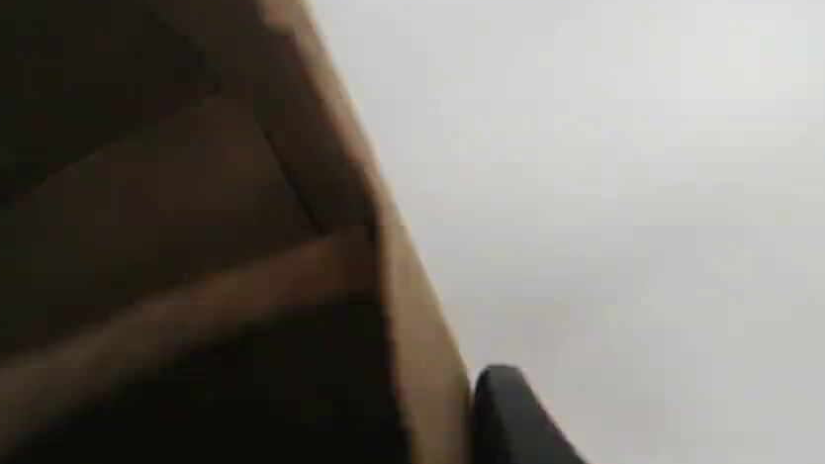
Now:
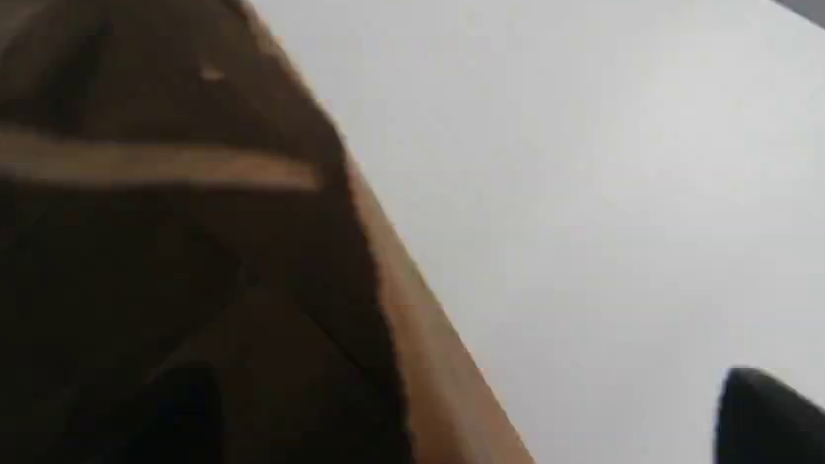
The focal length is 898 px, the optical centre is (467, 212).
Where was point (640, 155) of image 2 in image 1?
[802, 77]
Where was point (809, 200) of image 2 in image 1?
out of view
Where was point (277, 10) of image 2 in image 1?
out of view
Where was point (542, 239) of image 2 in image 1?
[667, 133]
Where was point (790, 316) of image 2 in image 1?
out of view
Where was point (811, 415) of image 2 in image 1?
on the gripper
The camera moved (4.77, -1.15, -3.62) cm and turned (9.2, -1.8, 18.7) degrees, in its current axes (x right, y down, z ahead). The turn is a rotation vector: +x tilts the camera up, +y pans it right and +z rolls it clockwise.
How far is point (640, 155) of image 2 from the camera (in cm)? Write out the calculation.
Match in image 1: (802, 77)
Lens distortion: small
Without the rotation = (802, 77) rotated by (-9.2, 1.8, -18.7) degrees = (789, 115)
Parallax in x = 789 − 640 = 149 px
Pixels from centre = 789 − 467 = 322 px
Depth = (focal length × move right − pixels from centre × move ahead) ÷ parallax = (898 × 4.77 − 322 × (-3.62)) ÷ 149 = (4283.46 − (-1165.64)) ÷ 149 = 5449.1 ÷ 149 = 36.6 cm
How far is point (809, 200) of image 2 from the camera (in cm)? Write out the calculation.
Match in image 1: out of view, so can't triangulate
Estimated depth ≈ 35.1 cm
